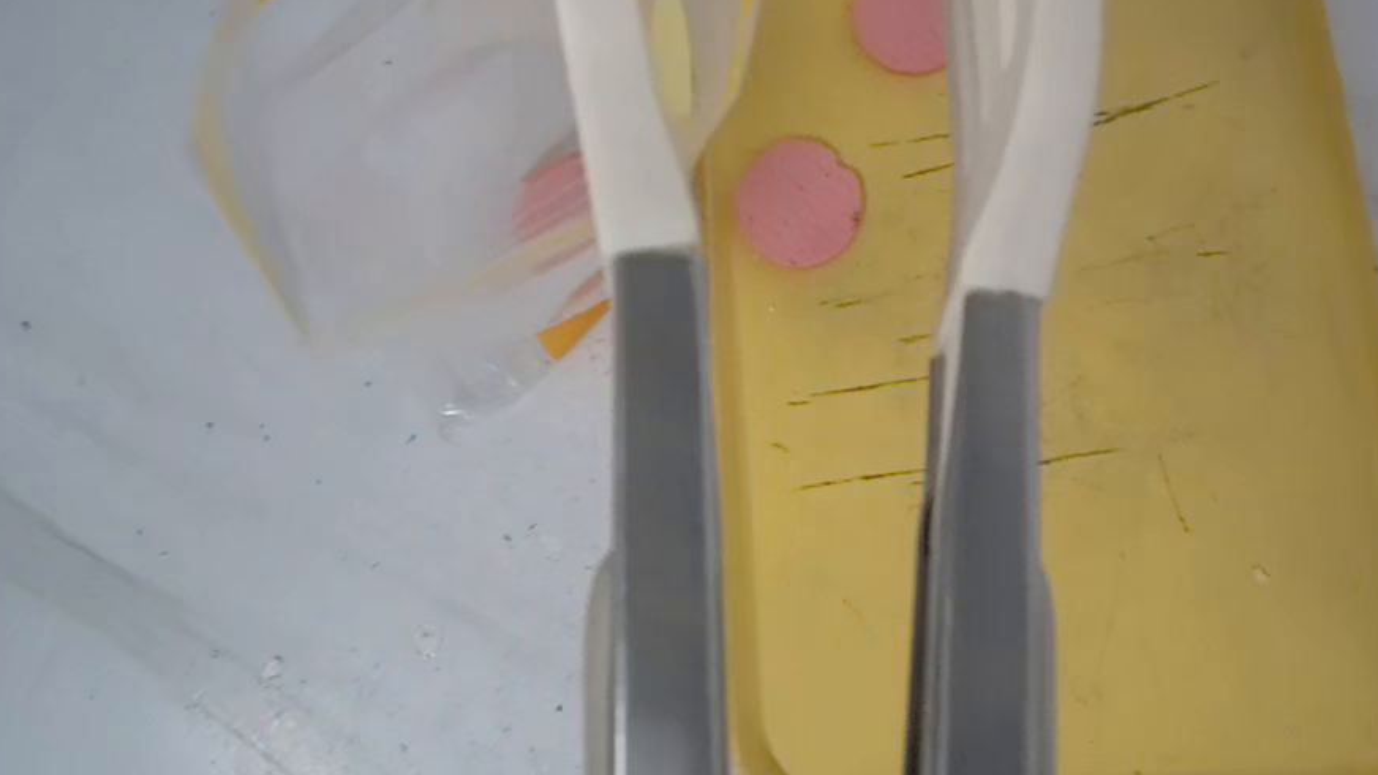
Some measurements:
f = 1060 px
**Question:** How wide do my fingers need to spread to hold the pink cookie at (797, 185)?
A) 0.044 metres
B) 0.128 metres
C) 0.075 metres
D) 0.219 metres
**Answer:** A

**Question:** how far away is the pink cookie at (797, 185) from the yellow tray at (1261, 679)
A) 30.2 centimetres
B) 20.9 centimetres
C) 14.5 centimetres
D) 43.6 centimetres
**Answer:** B

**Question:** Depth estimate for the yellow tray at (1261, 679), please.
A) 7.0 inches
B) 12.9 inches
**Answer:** B

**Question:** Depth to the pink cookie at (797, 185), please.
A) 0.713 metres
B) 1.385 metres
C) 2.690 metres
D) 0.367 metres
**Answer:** D

